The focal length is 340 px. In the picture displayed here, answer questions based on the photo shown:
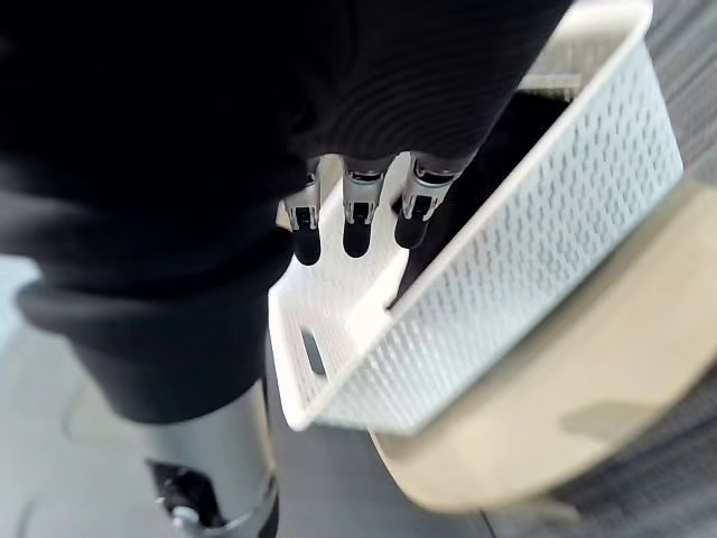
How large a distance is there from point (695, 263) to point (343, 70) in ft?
0.89

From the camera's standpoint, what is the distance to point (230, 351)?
0.316ft

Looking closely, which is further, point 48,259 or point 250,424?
point 250,424

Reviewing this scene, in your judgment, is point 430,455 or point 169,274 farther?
point 430,455

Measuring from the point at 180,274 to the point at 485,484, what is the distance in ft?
1.00

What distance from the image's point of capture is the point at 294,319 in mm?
454

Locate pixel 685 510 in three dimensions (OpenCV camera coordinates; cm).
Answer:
(45.4, 30.6, 43.5)

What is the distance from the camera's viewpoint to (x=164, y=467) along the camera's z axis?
0.11m

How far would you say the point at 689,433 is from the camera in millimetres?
462

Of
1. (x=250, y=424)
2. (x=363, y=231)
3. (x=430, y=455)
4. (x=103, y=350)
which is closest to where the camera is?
(x=103, y=350)

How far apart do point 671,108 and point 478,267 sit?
778 mm

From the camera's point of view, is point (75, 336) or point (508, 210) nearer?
point (75, 336)

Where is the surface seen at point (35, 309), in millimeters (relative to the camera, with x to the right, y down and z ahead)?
(-72, 6, 77)

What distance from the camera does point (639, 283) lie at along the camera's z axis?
228 millimetres

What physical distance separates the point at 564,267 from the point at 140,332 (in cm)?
24.9

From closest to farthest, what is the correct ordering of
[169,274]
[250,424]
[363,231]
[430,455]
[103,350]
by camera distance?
1. [169,274]
2. [103,350]
3. [250,424]
4. [363,231]
5. [430,455]

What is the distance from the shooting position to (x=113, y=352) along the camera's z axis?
8.3 centimetres

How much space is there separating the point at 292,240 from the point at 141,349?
1.81 inches

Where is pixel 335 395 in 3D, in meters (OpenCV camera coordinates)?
(-0.009, 0.079, 0.238)

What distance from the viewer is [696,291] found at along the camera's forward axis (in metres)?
0.20

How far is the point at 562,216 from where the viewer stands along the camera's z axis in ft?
0.66

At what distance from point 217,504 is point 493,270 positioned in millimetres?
183

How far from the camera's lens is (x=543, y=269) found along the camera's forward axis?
224 mm
